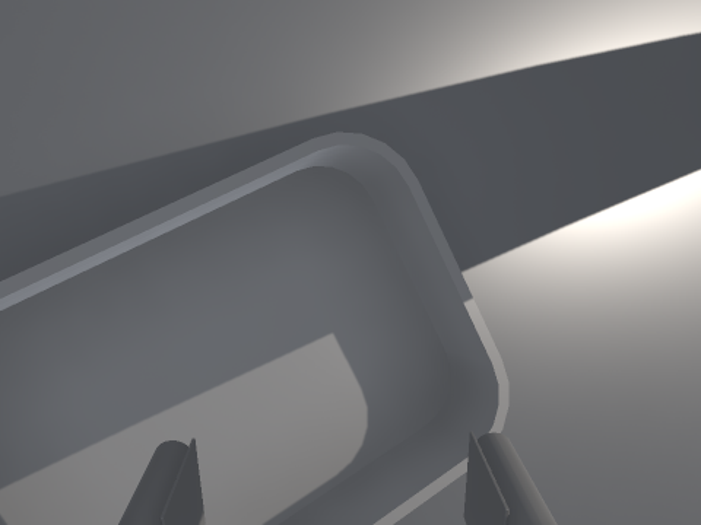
required vertical TCP shift to the spot at (73, 519), wrist frame: Down: 6.0 centimeters.
left or right from the jaws to the tray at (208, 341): Left.
distance, fingertips to the spot at (256, 414): 8.8 centimeters.
forward distance from fingertips along the gripper's pointing direction to the tray: 8.0 centimeters.
TCP advance needed to reach the spot at (73, 519): 5.0 centimeters.
